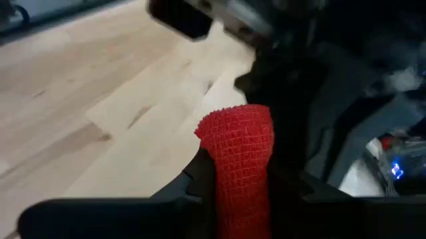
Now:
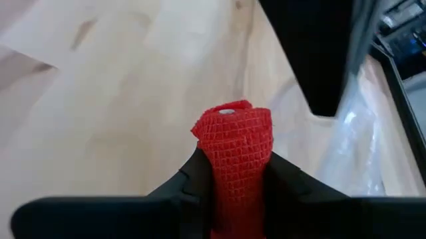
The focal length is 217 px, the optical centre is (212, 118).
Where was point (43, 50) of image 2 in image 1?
[109, 125]
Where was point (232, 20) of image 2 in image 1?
hidden
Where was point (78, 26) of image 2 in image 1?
[137, 111]
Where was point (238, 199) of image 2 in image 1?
moved
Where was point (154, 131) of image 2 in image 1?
hidden
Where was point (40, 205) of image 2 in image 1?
on the gripper
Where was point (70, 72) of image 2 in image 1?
[120, 145]
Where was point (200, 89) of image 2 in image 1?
hidden
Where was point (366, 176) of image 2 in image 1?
out of view
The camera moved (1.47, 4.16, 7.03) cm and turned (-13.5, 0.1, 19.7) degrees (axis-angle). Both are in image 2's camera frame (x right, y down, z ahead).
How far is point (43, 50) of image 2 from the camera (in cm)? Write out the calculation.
Same point in image 1: (109, 125)
Lens distortion: small
Without the rotation = (109, 125) rotated by (13.5, -0.1, -19.7) degrees = (108, 109)
Disparity in x = 108 - 43 = 65 px
Pixels from centre = 108 - 212 = -104 px
Depth = (focal length * move right - pixels from centre * move ahead) / disparity = (217 * 1.47 - (-104) * 7.03) / 65 = (318.99 - (-731.12)) / 65 = 1050.11 / 65 = 16.2 cm
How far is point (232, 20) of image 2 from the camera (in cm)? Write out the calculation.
Same point in image 1: hidden, so can't triangulate
Depth ≈ 28.2 cm
